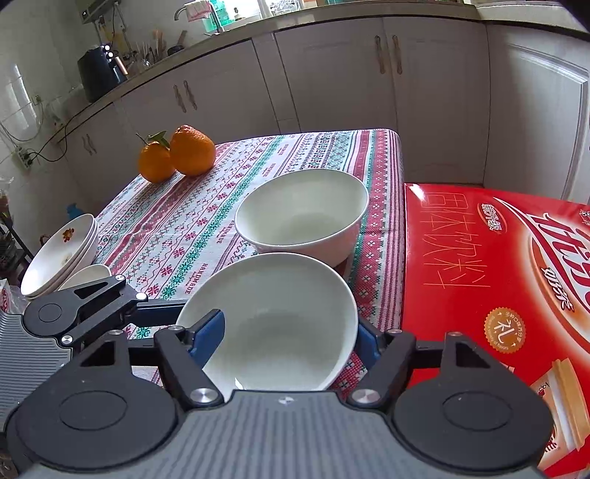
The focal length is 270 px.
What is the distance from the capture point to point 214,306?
17.2 centimetres

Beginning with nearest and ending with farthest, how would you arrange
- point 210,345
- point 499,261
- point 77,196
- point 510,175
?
1. point 210,345
2. point 499,261
3. point 510,175
4. point 77,196

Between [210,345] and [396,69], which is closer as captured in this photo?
[210,345]

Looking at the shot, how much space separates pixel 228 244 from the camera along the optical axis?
0.294 m

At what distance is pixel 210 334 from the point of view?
0.398 ft

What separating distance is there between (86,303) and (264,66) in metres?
1.010

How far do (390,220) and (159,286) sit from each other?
250mm

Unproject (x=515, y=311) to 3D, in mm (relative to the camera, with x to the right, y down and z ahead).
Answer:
(186, 47, 161)

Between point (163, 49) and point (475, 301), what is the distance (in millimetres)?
1878

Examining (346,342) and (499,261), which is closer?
(346,342)

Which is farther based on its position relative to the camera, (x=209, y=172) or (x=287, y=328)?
(x=209, y=172)

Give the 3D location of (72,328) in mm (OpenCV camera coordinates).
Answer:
(-126, 45, 121)

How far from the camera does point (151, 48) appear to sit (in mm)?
1182

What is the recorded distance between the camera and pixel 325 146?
1.380 feet

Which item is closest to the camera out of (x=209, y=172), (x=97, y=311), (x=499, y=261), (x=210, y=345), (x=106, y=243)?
(x=210, y=345)

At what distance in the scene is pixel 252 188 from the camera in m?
0.373

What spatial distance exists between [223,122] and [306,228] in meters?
1.000

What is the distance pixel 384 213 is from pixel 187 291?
0.213 meters

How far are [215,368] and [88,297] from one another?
97 mm

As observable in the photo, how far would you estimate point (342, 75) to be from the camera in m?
0.806

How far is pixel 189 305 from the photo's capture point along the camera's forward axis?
0.537 ft

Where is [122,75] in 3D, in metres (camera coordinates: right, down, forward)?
(-0.869, -0.948, 1.046)

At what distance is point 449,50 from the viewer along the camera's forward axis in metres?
0.603
